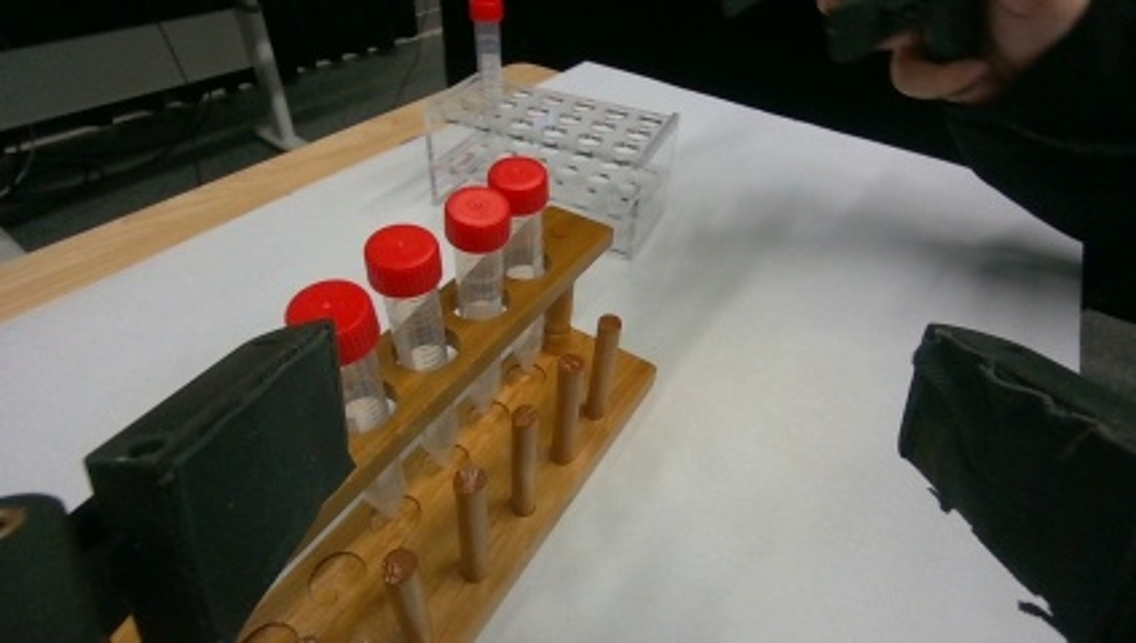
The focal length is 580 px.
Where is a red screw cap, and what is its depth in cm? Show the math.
Pixel: (475, 204)
Edges: (478, 188), (478, 253)
Span in the image = 253 - 188 = 65 px
Actual span ≈ 2.1 cm
Depth = focal length × actual span / span in the image = 580 × 2.1 / 65 = 18.7 cm
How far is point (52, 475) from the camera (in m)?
0.25
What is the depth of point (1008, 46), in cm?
29.1
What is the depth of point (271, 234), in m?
0.39
